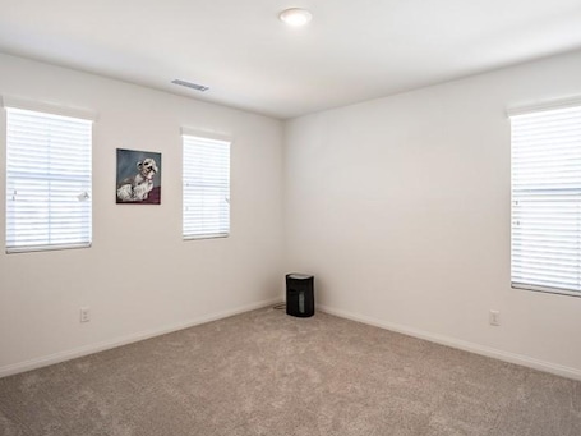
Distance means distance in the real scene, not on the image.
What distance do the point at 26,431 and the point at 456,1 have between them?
12.0 feet

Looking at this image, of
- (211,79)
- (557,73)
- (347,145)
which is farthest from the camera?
(347,145)

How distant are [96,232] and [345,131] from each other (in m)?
2.86

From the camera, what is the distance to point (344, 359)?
3.29 m

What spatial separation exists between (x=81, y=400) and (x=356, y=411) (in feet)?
6.30

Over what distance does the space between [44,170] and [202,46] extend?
175 cm

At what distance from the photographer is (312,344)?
3.66 metres

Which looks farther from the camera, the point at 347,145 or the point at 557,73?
the point at 347,145

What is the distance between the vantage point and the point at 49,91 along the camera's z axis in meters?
3.34

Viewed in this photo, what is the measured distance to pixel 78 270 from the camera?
11.7 ft

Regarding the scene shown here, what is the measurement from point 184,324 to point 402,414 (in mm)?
2660

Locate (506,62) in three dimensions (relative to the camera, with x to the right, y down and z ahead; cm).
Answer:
(183, -132, 290)

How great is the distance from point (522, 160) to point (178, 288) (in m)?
3.67

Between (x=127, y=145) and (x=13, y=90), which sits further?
(x=127, y=145)

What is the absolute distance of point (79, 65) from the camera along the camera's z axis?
11.0 feet

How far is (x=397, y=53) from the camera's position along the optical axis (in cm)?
282

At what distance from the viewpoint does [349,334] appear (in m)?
3.92

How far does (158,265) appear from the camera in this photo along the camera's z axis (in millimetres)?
4070

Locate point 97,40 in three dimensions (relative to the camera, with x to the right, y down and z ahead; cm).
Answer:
(-140, -131, 282)

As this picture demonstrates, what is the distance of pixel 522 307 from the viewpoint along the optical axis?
9.86 feet

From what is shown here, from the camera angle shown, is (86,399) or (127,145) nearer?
(86,399)

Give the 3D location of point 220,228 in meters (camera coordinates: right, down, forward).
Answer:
(-0.83, 0.12, 4.63)

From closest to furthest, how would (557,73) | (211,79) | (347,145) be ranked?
(557,73), (211,79), (347,145)
